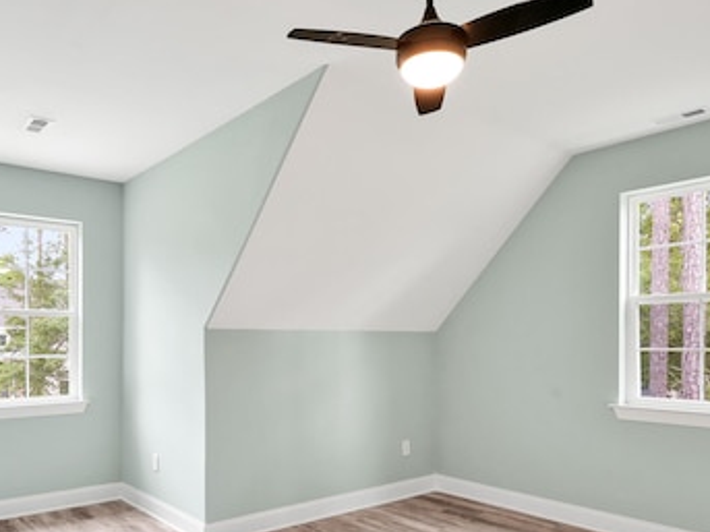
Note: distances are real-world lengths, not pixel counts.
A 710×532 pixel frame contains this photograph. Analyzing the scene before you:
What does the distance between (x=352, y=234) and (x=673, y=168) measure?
2007 millimetres

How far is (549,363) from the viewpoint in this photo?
4569 mm

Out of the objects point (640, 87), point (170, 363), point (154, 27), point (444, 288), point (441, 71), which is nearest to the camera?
point (441, 71)

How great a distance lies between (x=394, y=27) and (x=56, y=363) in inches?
139

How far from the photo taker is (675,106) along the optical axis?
3.73 metres

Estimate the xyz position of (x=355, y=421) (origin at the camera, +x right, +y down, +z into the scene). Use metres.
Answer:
(-0.01, 1.19, 4.67)

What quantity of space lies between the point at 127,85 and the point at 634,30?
233cm

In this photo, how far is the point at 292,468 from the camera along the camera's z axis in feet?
13.8

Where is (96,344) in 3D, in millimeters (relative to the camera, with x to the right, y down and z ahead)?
(-2043, 619, 4684)

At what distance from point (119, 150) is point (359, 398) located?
249 cm

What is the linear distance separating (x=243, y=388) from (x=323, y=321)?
2.67ft

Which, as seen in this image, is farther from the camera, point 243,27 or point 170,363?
point 170,363

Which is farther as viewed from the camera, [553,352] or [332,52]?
[553,352]

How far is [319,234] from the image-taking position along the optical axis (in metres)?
3.83

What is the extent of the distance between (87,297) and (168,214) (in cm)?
107

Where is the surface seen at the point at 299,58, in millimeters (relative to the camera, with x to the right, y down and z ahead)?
(-271, -941, 2966)

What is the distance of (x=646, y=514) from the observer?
3.96m

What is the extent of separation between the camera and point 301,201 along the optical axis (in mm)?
3563

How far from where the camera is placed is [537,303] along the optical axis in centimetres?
469

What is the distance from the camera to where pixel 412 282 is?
184 inches

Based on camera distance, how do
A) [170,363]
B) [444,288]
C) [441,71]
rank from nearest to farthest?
[441,71], [170,363], [444,288]

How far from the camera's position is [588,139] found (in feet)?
14.1

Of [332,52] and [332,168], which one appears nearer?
[332,52]
